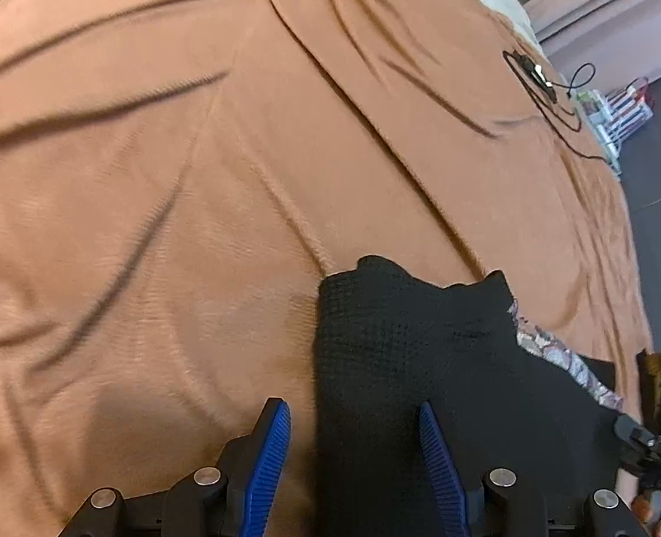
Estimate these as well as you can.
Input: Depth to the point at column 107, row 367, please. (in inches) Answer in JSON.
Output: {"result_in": 3.5}
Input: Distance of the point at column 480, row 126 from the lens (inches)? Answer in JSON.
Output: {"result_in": 11.5}
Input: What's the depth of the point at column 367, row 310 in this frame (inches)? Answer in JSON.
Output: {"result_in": 5.2}
